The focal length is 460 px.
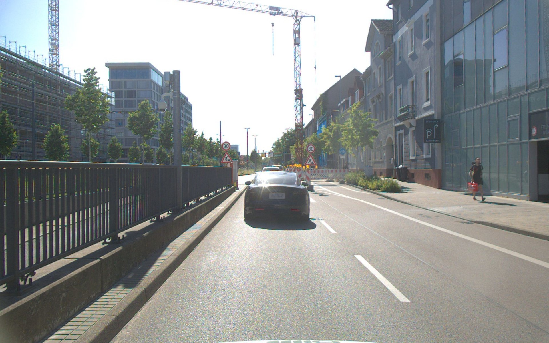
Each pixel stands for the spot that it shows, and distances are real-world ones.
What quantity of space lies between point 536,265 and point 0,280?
784 cm

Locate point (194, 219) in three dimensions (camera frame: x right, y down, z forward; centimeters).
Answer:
(-205, 117, 1113)

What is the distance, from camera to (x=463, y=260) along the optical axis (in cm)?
815

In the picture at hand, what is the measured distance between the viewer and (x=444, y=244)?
9.99 meters

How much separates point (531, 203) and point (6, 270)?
19.8 m

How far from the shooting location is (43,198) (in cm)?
408

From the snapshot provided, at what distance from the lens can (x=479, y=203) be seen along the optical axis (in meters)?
19.8

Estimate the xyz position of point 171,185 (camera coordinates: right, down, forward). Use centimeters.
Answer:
(-223, 33, 957)

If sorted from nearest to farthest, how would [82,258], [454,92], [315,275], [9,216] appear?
[9,216], [82,258], [315,275], [454,92]

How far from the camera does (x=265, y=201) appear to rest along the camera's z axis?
12930 mm

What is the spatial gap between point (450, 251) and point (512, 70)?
1582 centimetres

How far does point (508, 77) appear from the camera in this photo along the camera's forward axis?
22.0 m

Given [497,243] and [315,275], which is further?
[497,243]

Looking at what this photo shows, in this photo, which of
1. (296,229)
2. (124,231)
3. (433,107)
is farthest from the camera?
(433,107)

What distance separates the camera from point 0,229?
343 centimetres

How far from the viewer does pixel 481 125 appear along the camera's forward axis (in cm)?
2492

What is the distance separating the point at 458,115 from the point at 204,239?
22.5m

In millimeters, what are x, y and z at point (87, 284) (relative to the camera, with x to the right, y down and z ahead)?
(-1867, 1076, 4500)

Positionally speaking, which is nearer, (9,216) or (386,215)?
(9,216)

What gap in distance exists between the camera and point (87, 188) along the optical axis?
5.10m

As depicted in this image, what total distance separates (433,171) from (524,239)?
21458mm

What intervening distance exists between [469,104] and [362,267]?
21.8m

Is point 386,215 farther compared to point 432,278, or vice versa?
point 386,215
